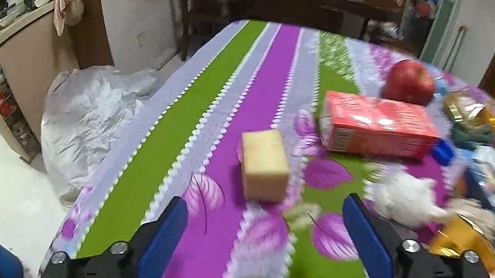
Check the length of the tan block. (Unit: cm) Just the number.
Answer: 6.2
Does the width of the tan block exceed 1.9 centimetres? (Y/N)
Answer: Y
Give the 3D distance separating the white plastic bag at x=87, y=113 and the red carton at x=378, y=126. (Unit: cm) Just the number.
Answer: 117.6
